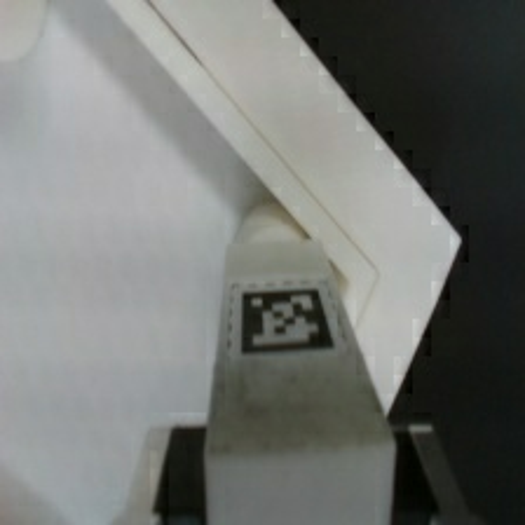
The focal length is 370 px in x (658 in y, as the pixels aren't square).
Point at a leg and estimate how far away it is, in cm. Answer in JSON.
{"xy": [287, 329], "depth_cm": 8.0}
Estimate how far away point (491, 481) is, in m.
0.172
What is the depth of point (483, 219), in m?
0.154
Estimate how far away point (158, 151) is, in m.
0.142
